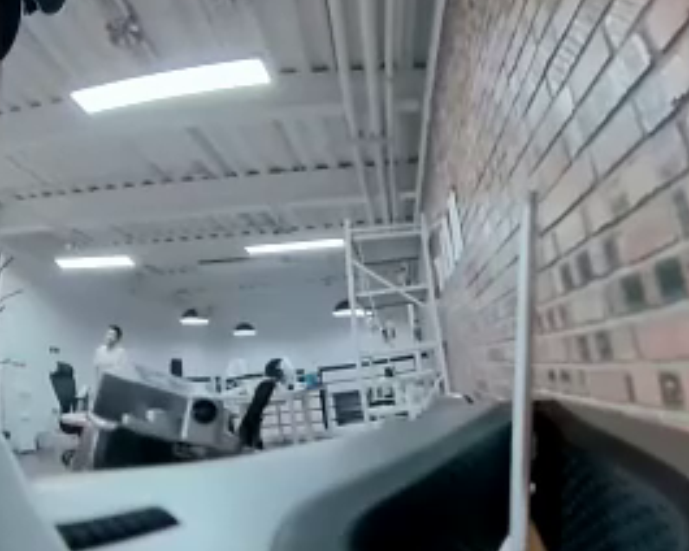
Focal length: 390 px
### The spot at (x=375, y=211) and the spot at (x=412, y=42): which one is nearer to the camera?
Going with the spot at (x=412, y=42).

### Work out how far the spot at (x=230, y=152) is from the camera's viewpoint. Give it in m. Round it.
It's roughly 3.7 m from the lens.

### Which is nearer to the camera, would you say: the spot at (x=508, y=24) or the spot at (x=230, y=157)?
The closer one is the spot at (x=508, y=24).

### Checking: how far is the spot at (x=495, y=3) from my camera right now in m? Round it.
The camera is 0.7 m from the spot at (x=495, y=3).

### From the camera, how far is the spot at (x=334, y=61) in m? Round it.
The spot at (x=334, y=61) sits about 2.6 m away.

